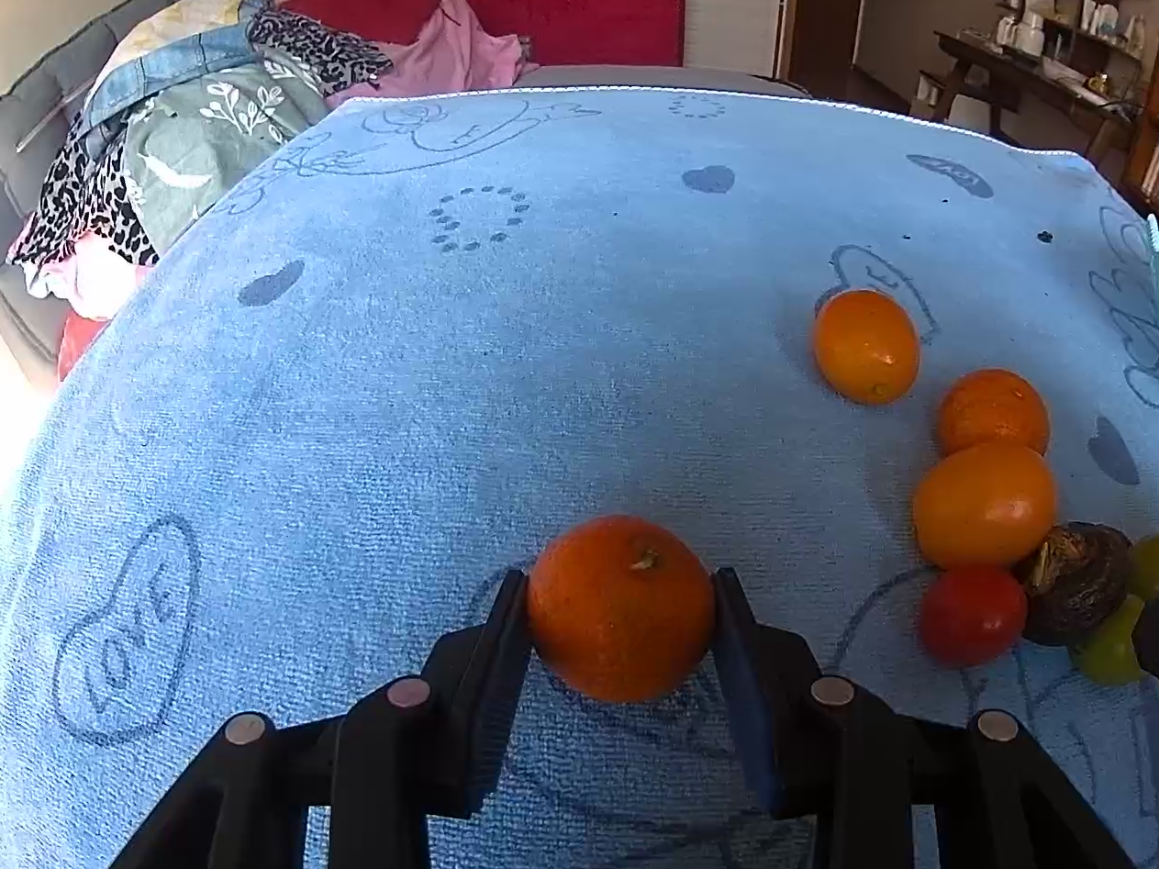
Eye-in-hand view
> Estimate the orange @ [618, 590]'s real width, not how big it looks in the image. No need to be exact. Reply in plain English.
4 cm
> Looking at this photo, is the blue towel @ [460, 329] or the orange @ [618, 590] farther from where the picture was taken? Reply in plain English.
The blue towel is farther.
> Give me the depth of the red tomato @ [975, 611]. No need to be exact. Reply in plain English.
The red tomato @ [975, 611] sits about 11 cm away.
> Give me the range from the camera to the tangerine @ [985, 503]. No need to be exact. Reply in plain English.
12 cm from the camera.
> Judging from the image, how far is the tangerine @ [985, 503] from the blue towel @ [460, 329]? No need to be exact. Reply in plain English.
Around 18 cm, point to point.
